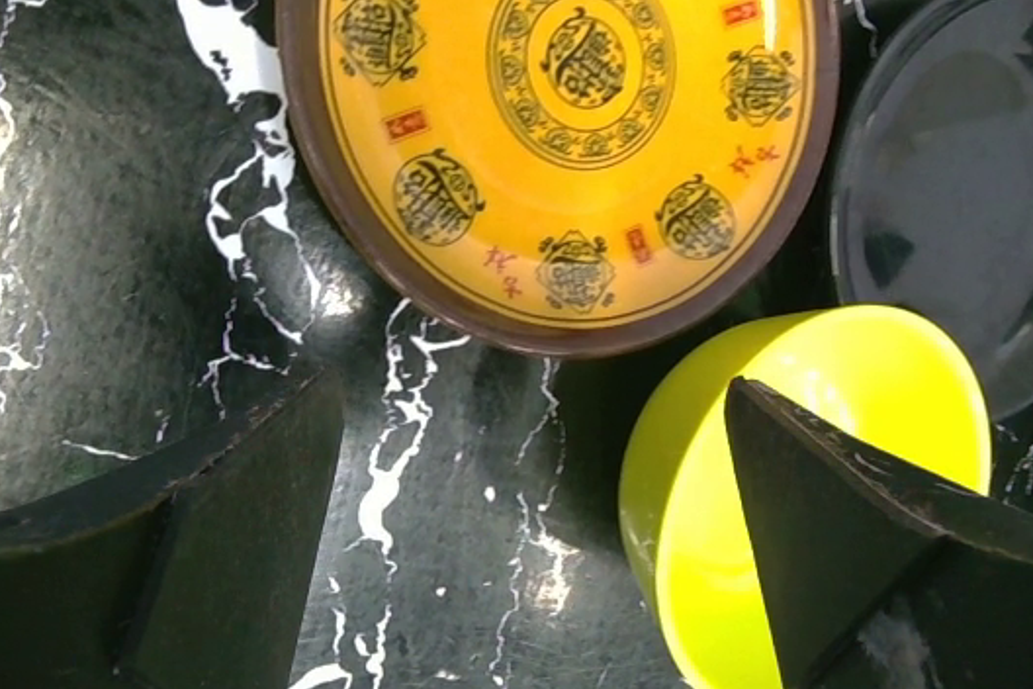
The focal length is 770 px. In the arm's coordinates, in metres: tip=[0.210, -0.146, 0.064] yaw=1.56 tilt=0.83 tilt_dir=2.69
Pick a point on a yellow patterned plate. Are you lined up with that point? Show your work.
Yellow patterned plate: at (560, 34)
Where the gripper would land if lowered vertically: (449, 347)
Offset right in the image ≈ 0.027 m
Offset up in the image ≈ 0.081 m
Image right, in the arm's axes = (cos(yaw), sin(yaw)) = (cos(1.56), sin(1.56)) = (0.011, 1.000)
Image up, in the arm's axes = (-sin(yaw), cos(yaw)) = (-1.000, 0.011)
Move = offset right * image right + offset up * image up = 0.027 * (0.011, 1.000) + 0.081 * (-1.000, 0.011) = (-0.081, 0.028) m
Goal = tip + move = (0.210, -0.146) + (-0.081, 0.028) = (0.129, -0.118) m
Length of the move = sqrt((-0.081)^2 + 0.028^2) = 0.086 m
Lined up (within 0.02 m)? 0.086 >= 0.02, so no
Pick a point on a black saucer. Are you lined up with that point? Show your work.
Black saucer: at (983, 184)
Where the gripper would land if lowered vertically: (449, 347)
Offset right in the image ≈ 0.200 m
Offset up in the image ≈ 0.047 m
Image right, in the arm's axes = (cos(yaw), sin(yaw)) = (cos(1.56), sin(1.56)) = (0.011, 1.000)
Image up, in the arm's axes = (-sin(yaw), cos(yaw)) = (-1.000, 0.011)
Move = offset right * image right + offset up * image up = 0.200 * (0.011, 1.000) + 0.047 * (-1.000, 0.011) = (-0.045, 0.201) m
Goal = tip + move = (0.210, -0.146) + (-0.045, 0.201) = (0.165, 0.055) m
Length of the move = sqrt((-0.045)^2 + 0.201^2) = 0.206 m
Lined up (within 0.02 m)? 0.206 >= 0.02, so no
